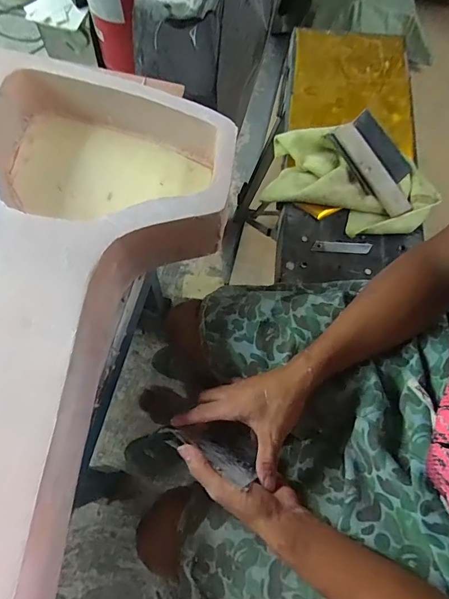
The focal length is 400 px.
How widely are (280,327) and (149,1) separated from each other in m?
0.818

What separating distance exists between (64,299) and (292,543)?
35.0 centimetres

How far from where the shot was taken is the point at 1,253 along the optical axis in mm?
457

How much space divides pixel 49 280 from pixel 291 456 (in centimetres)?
37.2

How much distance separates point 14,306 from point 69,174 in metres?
0.263

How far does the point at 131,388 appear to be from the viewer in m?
1.262

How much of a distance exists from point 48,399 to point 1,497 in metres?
0.095

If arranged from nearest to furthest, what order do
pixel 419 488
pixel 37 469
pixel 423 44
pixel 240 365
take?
pixel 37 469, pixel 419 488, pixel 240 365, pixel 423 44

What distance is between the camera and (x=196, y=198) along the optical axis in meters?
0.499

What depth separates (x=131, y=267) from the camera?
0.557 m

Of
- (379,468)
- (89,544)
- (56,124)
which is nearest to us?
(379,468)

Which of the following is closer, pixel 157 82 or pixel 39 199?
pixel 39 199

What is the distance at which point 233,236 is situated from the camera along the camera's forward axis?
1.445 meters

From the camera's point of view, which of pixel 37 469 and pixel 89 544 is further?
pixel 89 544

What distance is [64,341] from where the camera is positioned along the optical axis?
1.392 ft

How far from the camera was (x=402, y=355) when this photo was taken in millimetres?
507

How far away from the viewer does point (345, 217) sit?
2.372 feet

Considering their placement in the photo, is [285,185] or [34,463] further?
[285,185]

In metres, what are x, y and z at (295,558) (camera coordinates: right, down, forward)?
(0.071, 0.257, 0.411)

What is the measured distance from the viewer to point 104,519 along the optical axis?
3.713 ft

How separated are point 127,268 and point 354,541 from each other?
1.382 ft

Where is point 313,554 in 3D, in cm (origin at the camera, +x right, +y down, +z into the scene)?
(8.8, 25.4, 41.1)

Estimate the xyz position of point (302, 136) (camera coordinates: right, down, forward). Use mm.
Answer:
(145, -305, 741)
